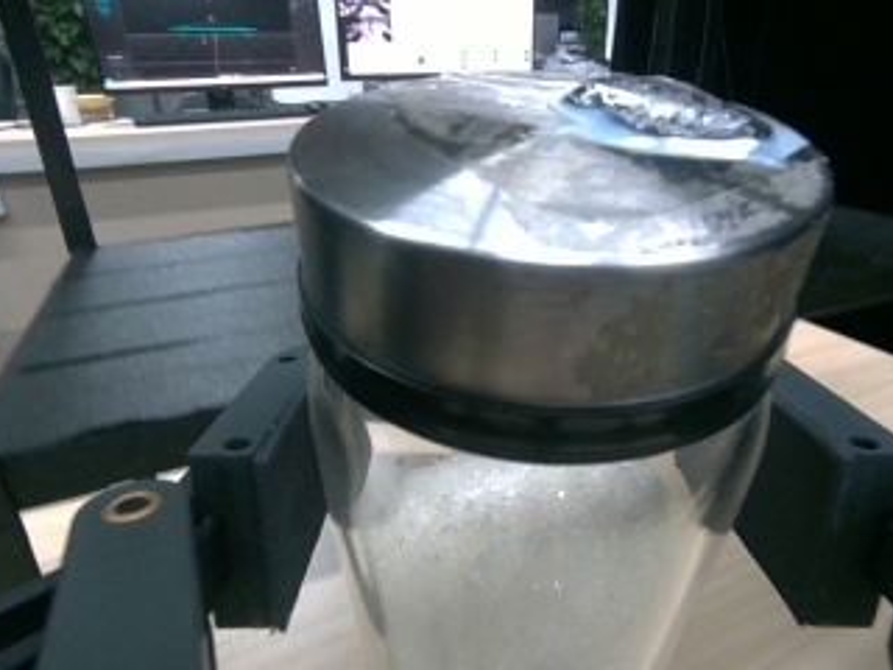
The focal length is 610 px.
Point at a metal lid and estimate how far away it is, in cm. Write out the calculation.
Position in the image: (556, 221)
Edges: (302, 242), (816, 242)
Size in pixels = 816 - 302 = 514 px
Actual size ≈ 5.1 cm
Depth = focal length × actual size / size in pixels = 610 × 5.1 / 514 = 6.1 cm
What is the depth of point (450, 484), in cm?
6.5
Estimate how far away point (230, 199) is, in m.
1.348
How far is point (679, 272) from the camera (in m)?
0.052
